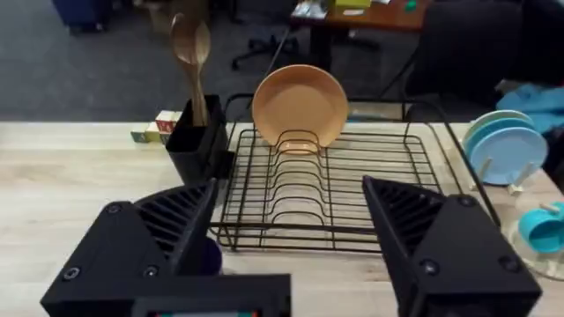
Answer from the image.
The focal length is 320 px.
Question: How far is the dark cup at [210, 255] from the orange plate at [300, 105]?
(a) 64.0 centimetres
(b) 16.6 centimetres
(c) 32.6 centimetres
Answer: c

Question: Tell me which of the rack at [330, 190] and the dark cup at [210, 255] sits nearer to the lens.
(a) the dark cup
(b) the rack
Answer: a

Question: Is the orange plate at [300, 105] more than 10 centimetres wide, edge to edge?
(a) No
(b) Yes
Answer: b

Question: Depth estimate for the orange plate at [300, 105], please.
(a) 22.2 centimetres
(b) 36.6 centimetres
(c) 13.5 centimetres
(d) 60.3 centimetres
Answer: d

